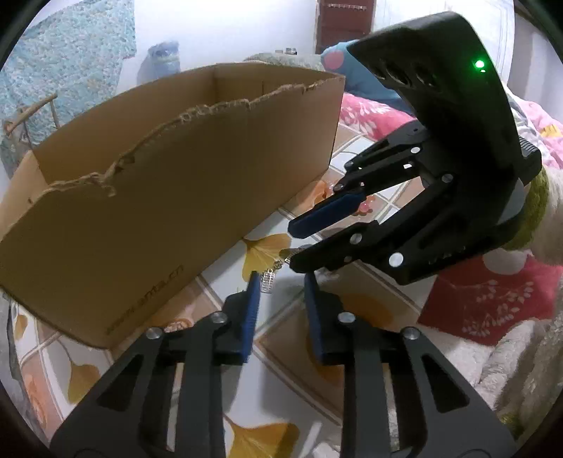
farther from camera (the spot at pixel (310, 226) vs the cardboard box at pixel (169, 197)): the spot at pixel (310, 226)
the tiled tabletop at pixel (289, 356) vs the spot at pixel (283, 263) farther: the spot at pixel (283, 263)
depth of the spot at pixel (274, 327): 0.127 meters
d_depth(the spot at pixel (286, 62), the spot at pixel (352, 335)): 0.496 meters
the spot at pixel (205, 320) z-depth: 0.075 meters
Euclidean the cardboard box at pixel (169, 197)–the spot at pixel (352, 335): 0.101 meters
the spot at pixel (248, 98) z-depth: 0.262 meters
